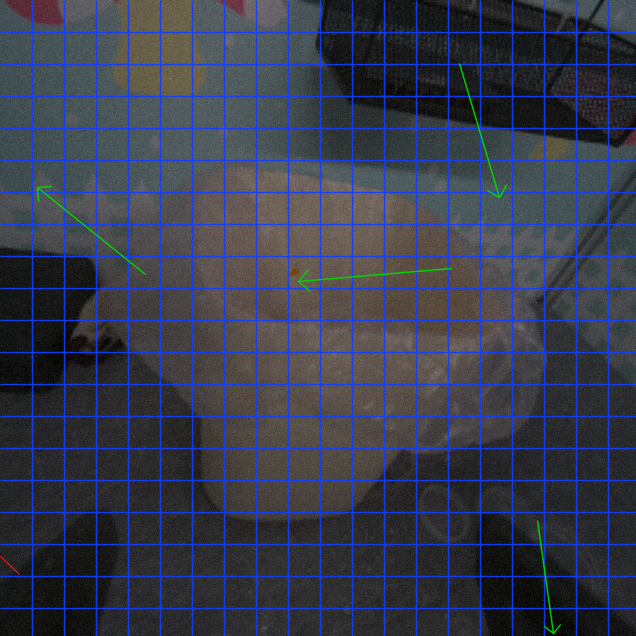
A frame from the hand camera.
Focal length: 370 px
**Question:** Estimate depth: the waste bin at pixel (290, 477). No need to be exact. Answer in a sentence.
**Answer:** Measured from the camera, the waste bin at pixel (290, 477) is 294 millimetres away.

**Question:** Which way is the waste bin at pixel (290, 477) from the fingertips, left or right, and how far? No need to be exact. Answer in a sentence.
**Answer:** Measured sideways from the fingers, the position of the waste bin at pixel (290, 477) is 2 millimetres to the left.

